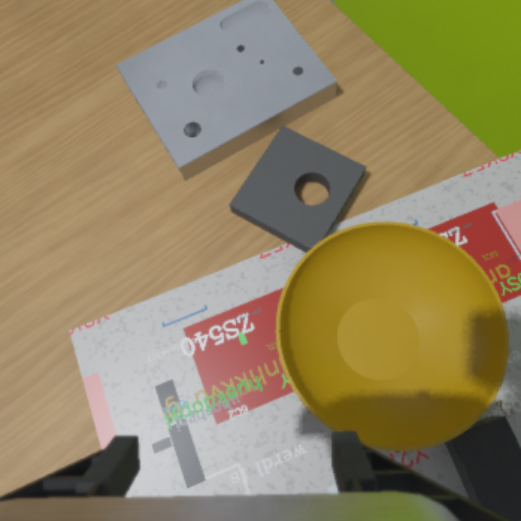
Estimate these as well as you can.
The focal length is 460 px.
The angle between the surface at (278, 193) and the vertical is 90 deg.
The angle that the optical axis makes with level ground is 72 deg.
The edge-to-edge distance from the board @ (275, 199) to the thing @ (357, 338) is 19 mm.
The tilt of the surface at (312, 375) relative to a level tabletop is 44 deg.
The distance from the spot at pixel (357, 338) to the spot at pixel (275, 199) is 130 mm.
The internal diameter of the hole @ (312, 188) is 30 mm.
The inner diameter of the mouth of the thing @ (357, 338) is 150 mm.
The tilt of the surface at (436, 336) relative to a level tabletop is 34 deg.
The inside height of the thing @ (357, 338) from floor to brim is 47 mm.
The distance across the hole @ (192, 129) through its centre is 15 mm.
